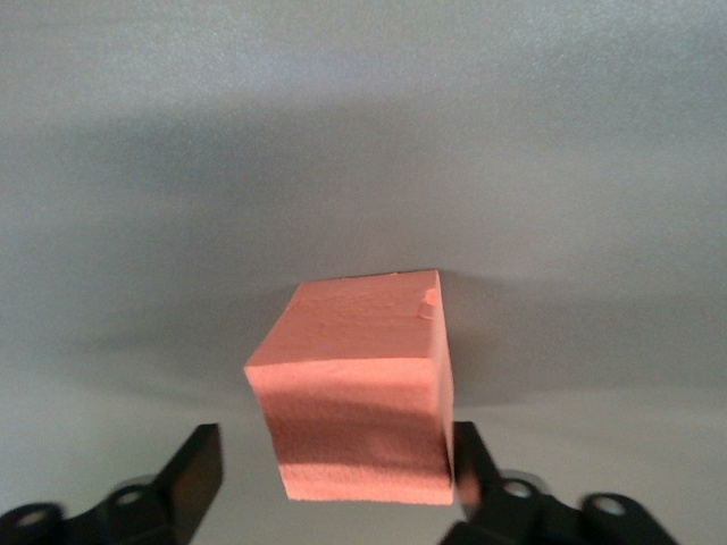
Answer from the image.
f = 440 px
to reach the orange block at (358, 386) the gripper should move how much each direction in its frame
Measure in centimeters. Tell me briefly.
0.8 cm right, 3.0 cm up and 3.0 cm back to get there.
